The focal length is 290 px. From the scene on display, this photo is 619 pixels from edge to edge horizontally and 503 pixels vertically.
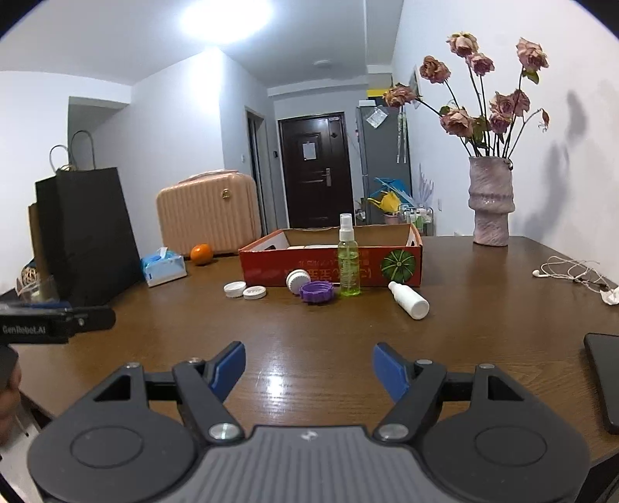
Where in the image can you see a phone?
(606, 379)

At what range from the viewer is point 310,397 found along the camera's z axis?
250mm

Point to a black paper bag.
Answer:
(87,236)

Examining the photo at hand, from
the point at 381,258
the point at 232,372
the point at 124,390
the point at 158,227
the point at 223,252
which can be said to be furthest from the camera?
the point at 158,227

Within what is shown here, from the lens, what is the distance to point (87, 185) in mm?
509

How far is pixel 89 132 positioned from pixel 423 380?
15.945 ft

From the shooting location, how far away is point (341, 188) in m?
4.888

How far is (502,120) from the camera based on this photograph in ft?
1.567

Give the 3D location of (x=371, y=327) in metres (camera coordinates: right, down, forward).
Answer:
(0.079, 0.064, 0.360)

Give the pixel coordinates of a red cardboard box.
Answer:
(329, 263)

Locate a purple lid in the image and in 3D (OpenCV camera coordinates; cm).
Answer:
(317, 291), at (1.2, 2.1, 44.3)

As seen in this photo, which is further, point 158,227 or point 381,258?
point 158,227

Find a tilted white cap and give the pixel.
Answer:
(297, 279)

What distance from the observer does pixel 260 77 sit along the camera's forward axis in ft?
12.040

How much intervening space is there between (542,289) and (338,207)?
4.800 m

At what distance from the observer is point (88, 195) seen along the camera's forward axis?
514 millimetres

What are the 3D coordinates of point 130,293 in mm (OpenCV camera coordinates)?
(-430, 39, 594)

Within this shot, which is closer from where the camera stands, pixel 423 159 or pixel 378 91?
pixel 423 159

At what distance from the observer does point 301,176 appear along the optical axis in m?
4.927

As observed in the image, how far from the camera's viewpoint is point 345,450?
5.4 cm

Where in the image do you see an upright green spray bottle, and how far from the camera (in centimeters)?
(348, 263), 44.4 centimeters

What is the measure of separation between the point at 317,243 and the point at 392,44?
3.289 meters

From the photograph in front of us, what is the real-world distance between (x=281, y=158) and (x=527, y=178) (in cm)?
471.2
